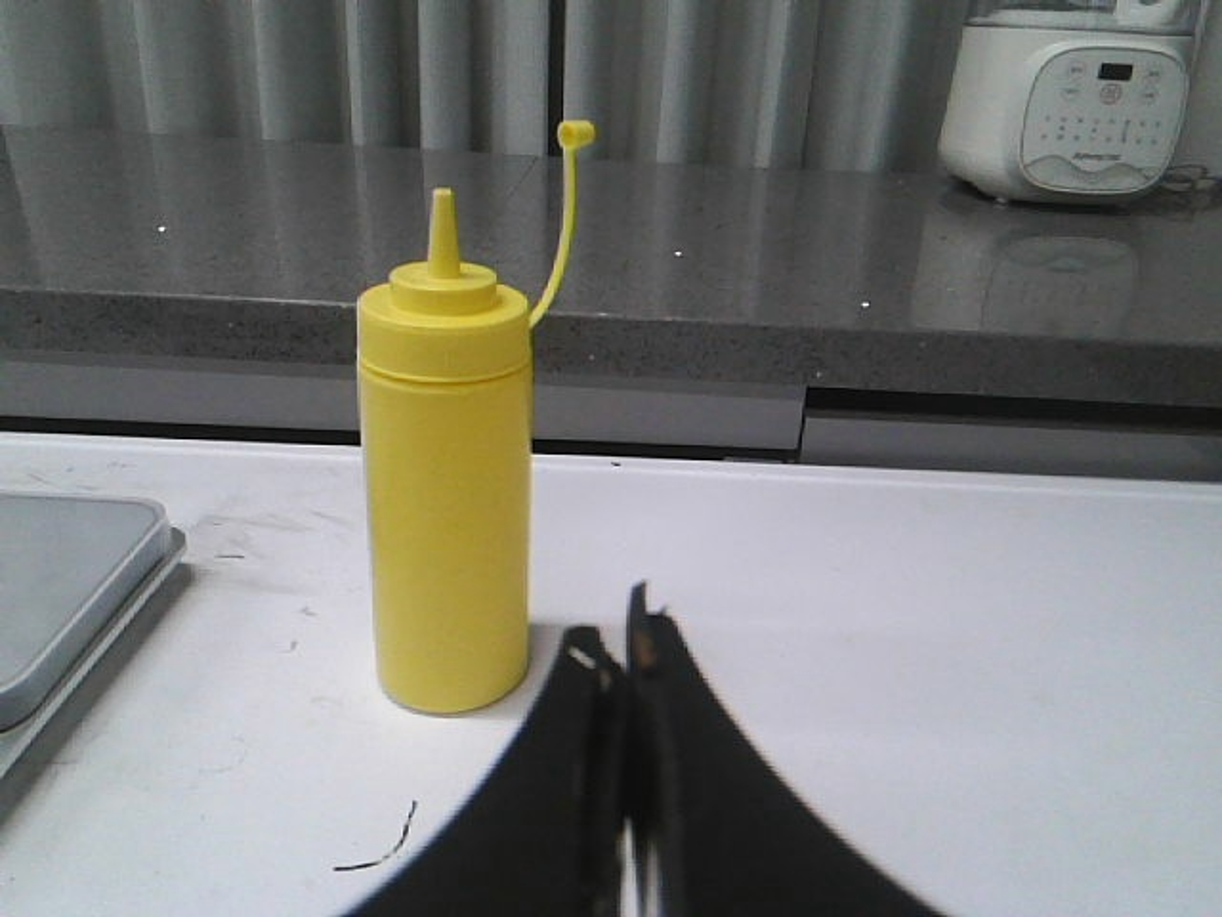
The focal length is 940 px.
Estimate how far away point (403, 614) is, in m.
0.359
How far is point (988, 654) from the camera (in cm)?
43.2
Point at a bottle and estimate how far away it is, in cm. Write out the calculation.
Position in the image: (449, 505)
Endpoints: (359, 399), (531, 420)
Apparent span = sqrt((531 - 359)**2 + (420 - 399)**2) = 173 px
Physical span ~ 6.2 cm
Distance = focal length * physical span / apparent span = 940 * 6.2 / 173 = 33.7 cm
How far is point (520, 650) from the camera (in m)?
0.389
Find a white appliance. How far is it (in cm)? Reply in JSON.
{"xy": [1068, 98], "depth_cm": 84.7}
